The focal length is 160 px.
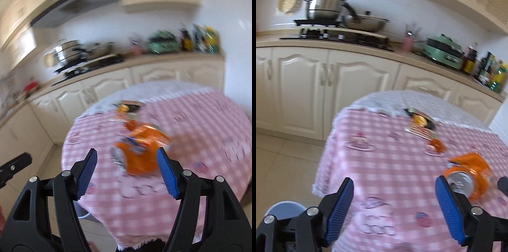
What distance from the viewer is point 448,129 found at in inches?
17.05

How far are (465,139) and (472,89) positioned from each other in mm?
680

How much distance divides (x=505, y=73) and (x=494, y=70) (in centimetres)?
10.2

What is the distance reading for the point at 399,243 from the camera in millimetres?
175

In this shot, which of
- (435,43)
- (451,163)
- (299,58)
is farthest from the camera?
(435,43)

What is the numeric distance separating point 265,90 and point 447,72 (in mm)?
1227

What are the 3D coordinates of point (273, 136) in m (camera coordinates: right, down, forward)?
(-0.956, 0.068, 1.156)

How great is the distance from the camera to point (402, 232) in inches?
6.95

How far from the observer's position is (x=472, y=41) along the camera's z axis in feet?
3.96

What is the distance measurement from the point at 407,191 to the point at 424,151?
115 millimetres

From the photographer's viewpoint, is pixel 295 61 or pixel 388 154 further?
pixel 295 61

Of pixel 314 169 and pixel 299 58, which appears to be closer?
pixel 299 58

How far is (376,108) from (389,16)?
113.6 cm

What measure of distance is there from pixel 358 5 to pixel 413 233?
1.49 meters

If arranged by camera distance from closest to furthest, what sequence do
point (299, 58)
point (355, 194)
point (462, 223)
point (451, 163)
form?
point (462, 223), point (355, 194), point (451, 163), point (299, 58)

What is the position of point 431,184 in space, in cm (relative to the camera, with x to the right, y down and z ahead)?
(8.6, 10.0, 25.2)

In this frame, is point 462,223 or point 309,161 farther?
point 309,161

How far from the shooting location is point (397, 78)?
0.90m

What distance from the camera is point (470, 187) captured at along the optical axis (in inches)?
8.11

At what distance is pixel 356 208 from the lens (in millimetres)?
222

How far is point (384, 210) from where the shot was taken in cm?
19.7

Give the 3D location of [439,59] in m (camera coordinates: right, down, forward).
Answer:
(0.372, -0.452, 0.948)

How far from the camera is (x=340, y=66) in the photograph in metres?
0.85
